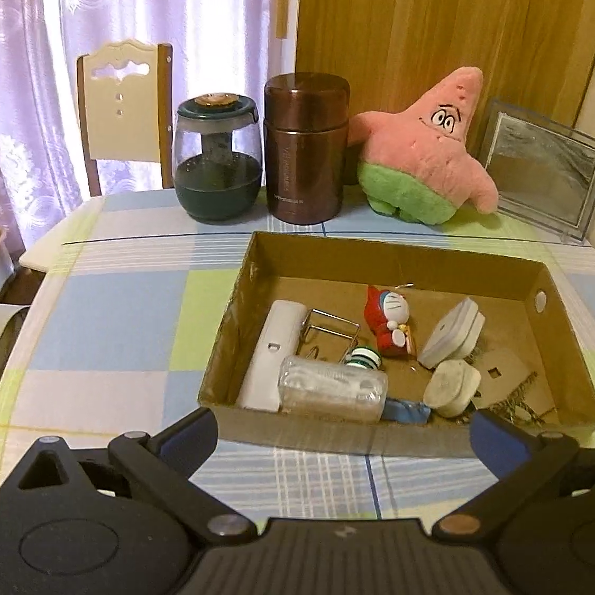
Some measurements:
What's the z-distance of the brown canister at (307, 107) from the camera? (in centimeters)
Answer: 42.1
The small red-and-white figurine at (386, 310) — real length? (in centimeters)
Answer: 6.3
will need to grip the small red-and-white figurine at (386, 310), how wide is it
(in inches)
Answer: 1.6
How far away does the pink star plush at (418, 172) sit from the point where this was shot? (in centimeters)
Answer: 47.3
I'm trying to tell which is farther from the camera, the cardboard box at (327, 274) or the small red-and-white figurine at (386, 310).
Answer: cardboard box
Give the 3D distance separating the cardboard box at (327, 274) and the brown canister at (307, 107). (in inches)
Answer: 8.0
